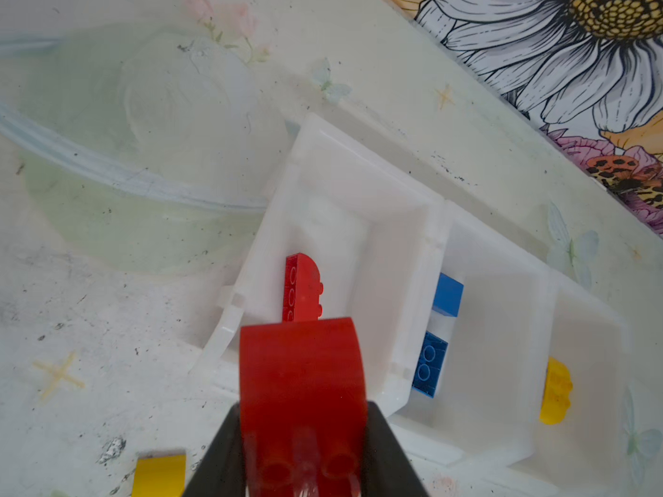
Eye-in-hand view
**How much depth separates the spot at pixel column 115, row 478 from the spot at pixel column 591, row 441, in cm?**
11.1cm

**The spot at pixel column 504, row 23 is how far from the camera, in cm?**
36.7cm

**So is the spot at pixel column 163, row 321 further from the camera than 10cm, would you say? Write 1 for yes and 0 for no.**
1

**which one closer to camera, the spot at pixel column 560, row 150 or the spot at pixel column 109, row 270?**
the spot at pixel column 109, row 270

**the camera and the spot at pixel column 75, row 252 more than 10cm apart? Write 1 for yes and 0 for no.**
1

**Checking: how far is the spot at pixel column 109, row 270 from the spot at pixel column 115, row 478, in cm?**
13.1cm

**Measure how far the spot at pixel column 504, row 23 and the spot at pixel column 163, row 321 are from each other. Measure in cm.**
44.6cm

